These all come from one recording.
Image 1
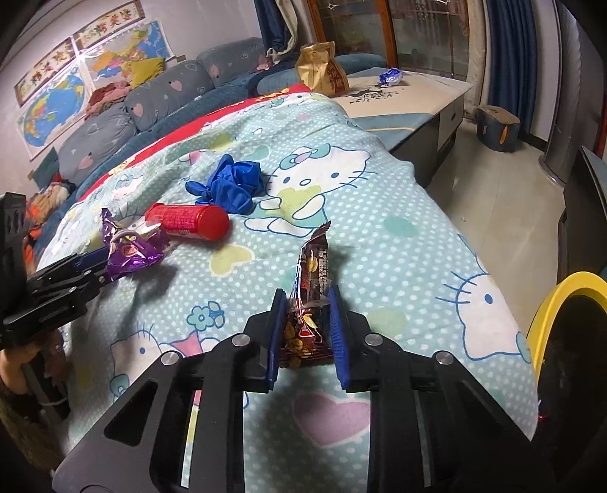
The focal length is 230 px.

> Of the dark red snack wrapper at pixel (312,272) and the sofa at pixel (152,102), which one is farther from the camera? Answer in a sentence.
My answer is the sofa.
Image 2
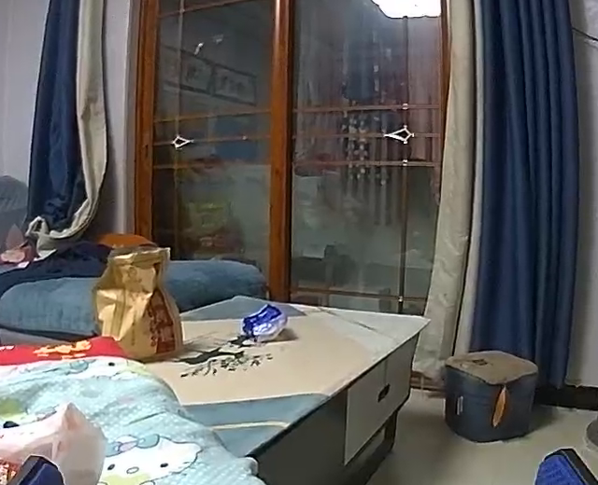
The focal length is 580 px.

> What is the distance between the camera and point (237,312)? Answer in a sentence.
Its depth is about 1.779 m.
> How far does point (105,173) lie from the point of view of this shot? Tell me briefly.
2.874 m or so.
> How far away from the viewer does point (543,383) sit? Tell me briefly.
Roughly 2.024 m from the viewpoint.
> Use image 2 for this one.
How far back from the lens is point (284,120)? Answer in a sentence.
The camera is 2.691 m from point (284,120).
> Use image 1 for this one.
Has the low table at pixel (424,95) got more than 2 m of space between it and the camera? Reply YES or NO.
NO
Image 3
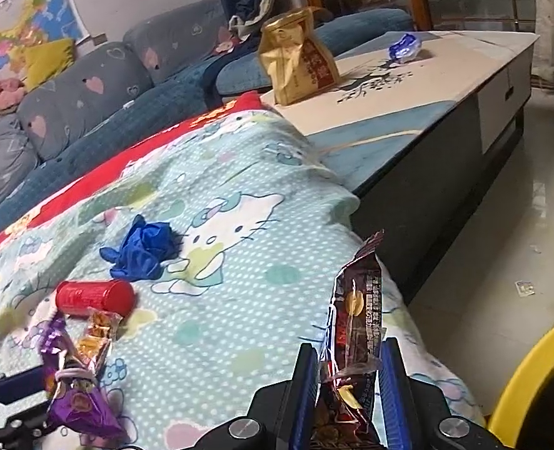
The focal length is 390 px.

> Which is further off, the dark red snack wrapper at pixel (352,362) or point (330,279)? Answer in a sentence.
That's point (330,279).
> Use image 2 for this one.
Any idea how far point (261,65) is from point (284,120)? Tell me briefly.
Roughly 0.328 m.
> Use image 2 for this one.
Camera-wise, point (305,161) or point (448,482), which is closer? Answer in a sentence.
Point (448,482) is nearer the lens.
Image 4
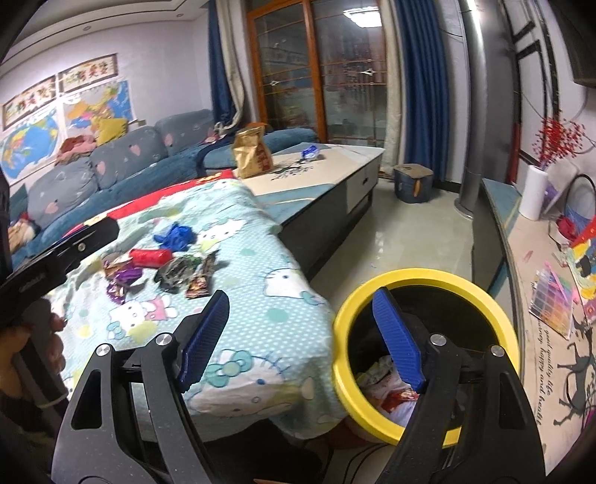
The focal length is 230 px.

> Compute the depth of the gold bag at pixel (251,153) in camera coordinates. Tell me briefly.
Approximately 1.068 m.
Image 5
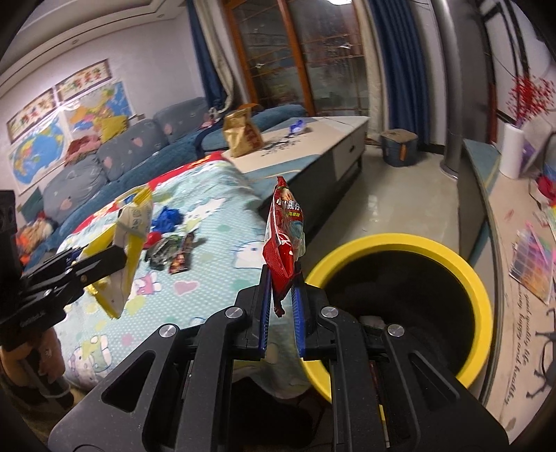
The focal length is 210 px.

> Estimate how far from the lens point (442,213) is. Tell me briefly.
Maybe 0.978 m.
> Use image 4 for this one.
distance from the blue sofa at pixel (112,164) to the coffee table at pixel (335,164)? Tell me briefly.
Around 2.402 m, point to point.
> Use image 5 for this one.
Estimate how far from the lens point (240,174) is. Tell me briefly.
Looks like 0.616 m.
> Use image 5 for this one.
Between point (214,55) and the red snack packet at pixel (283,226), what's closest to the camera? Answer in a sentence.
The red snack packet at pixel (283,226) is in front.
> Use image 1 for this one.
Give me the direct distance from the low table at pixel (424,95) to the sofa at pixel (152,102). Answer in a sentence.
The distance is about 2.407 m.
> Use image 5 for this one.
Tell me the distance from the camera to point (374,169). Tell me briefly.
About 1.532 m.
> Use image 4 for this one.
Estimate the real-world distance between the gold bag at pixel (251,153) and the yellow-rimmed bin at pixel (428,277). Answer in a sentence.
That's roughly 0.991 m.
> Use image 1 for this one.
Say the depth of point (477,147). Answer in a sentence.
It's roughly 1.106 m from the lens.
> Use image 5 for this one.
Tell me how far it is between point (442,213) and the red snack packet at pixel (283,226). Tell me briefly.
About 1.279 m, straight-line.
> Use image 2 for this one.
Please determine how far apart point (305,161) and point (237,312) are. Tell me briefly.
Roughly 1.172 m in a straight line.
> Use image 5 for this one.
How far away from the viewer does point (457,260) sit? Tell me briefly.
Roughly 0.231 m.
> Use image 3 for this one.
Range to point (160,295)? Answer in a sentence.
I'd estimate 0.276 m.
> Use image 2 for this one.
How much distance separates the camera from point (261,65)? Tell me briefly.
Roughly 2.756 m from the viewpoint.
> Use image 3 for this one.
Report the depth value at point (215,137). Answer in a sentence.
Its depth is about 0.500 m.
